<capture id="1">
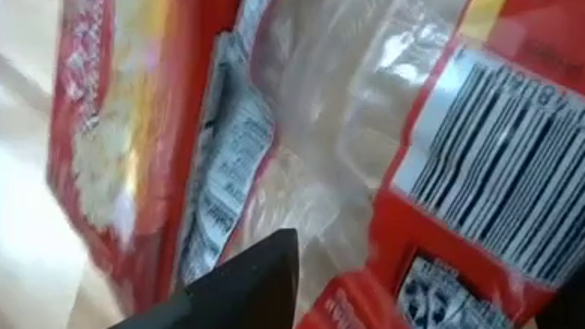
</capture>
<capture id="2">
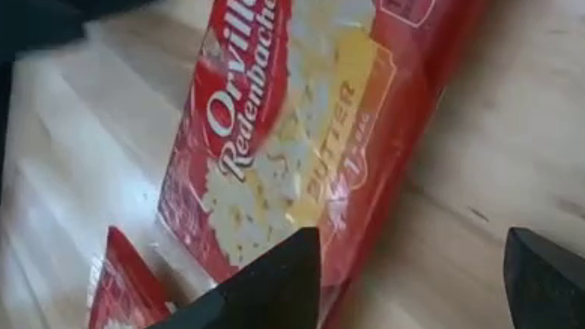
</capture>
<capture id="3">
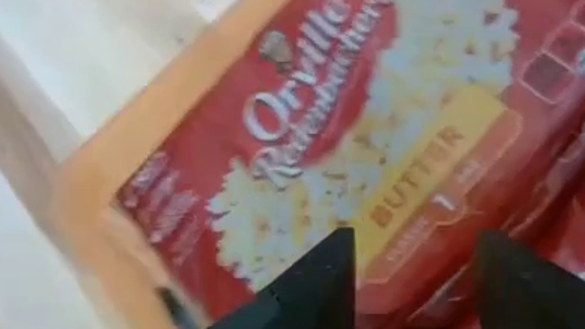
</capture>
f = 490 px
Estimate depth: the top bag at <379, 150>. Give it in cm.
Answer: About 15.5 cm
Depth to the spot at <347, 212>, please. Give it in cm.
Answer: About 15.5 cm
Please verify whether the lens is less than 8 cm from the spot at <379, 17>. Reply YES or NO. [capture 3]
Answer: NO
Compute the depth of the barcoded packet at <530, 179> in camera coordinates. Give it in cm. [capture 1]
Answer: About 6.8 cm
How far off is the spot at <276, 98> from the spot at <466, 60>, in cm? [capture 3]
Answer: About 6.5 cm
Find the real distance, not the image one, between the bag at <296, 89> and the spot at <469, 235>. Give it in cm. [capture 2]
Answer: About 6.0 cm
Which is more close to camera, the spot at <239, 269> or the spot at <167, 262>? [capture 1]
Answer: The spot at <239, 269>
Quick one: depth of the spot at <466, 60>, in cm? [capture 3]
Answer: About 15.1 cm
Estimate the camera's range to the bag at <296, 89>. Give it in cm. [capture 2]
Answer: About 13.4 cm
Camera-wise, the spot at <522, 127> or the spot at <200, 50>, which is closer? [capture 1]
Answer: The spot at <522, 127>
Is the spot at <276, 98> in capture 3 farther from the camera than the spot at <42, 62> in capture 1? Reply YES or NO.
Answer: NO
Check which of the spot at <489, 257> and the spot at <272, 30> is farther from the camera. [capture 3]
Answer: The spot at <272, 30>
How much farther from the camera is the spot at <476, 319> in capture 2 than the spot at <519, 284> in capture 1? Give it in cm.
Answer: 4.2 cm
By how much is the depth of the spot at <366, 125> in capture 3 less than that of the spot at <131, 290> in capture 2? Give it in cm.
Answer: 6.7 cm
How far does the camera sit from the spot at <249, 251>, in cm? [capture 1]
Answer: About 9.3 cm
